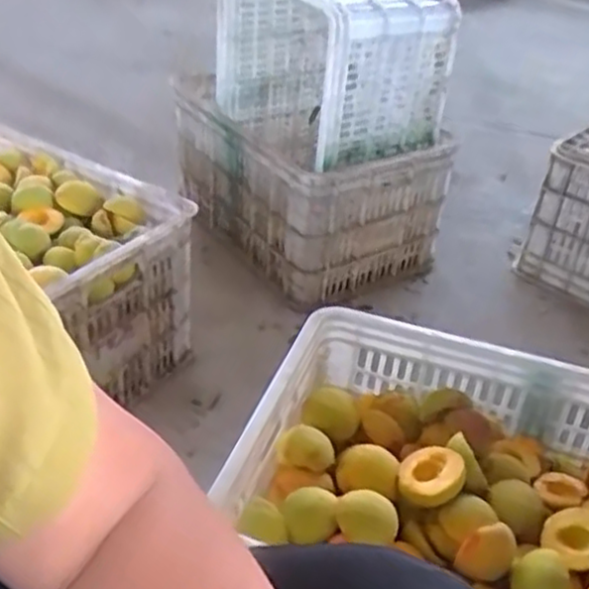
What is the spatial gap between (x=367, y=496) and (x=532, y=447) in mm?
264

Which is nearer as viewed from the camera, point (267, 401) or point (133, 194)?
point (267, 401)

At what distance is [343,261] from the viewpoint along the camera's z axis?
4.344 feet

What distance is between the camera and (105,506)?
331 mm

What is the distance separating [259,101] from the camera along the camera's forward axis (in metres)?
1.532

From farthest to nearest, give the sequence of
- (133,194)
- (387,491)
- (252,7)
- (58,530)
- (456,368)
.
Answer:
(252,7), (133,194), (456,368), (387,491), (58,530)

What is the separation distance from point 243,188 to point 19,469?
3.783 ft

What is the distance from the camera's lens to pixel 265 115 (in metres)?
1.562

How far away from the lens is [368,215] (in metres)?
1.316

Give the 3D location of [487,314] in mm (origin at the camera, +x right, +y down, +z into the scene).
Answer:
(380, 40, 1421)

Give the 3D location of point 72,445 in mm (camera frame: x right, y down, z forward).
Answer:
(-90, 62, 296)

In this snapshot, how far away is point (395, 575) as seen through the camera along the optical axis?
0.376m

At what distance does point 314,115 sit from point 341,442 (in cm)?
101.0

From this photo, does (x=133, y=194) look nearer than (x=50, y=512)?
No

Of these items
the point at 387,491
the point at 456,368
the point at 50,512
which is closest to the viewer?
the point at 50,512

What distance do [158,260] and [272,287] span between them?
409 mm

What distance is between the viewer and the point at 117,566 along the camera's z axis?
1.068 ft

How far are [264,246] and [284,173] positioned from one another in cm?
19.2

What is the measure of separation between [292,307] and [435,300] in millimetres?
303

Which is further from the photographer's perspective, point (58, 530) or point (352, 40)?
point (352, 40)

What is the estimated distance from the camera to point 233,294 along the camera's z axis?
4.645 feet

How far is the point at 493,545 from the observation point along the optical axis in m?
0.669

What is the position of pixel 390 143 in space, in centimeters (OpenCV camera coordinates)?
(17.4, -27.4, 130.1)
